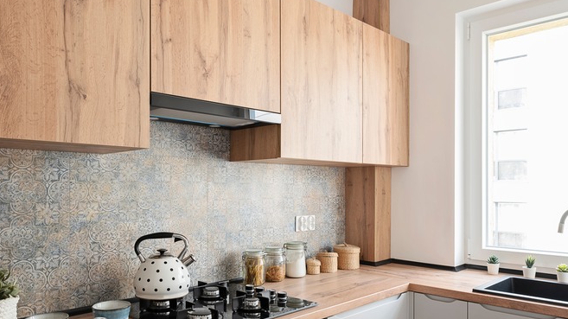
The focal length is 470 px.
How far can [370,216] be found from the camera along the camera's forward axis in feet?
9.69

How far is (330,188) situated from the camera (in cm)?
297

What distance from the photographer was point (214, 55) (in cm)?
185

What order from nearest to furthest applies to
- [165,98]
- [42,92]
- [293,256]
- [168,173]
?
1. [42,92]
2. [165,98]
3. [168,173]
4. [293,256]

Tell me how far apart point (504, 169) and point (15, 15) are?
2538mm

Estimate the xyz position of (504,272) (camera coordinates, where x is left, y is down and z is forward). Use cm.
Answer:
(-125, 64, 267)

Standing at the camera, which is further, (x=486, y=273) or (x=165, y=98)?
(x=486, y=273)

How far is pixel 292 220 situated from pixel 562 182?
57.9 inches

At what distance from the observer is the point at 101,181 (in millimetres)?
1864

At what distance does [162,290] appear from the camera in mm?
1763

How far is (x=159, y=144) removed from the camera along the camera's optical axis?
2057 mm

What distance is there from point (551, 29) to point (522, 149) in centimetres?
68

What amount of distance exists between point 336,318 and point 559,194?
146 centimetres

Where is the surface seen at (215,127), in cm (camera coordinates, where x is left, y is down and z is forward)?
(33, -15, 229)

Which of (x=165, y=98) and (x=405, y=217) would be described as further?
(x=405, y=217)

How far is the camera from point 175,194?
212 centimetres

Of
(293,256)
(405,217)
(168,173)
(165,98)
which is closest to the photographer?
(165,98)

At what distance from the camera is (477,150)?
2.82 m

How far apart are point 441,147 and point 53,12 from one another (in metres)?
2.22

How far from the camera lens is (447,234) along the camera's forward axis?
9.21 feet

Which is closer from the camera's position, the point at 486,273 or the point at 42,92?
the point at 42,92

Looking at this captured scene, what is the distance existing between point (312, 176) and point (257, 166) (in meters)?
0.46

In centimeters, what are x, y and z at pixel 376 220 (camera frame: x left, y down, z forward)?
(-58, 38, 294)
